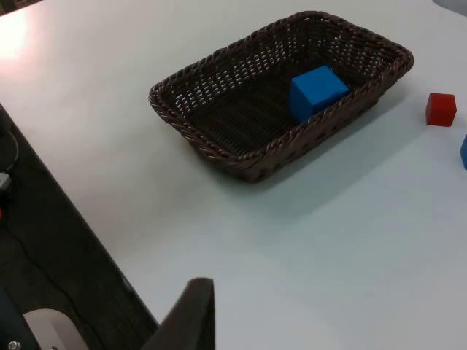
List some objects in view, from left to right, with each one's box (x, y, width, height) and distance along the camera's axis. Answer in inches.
- brown wicker basket: [149, 12, 265, 170], 23.6 in
- blue cube: [289, 66, 60, 56], 20.3 in
- red cube: [426, 93, 31, 34], 21.4 in
- blue cube: [460, 136, 7, 34], 20.4 in

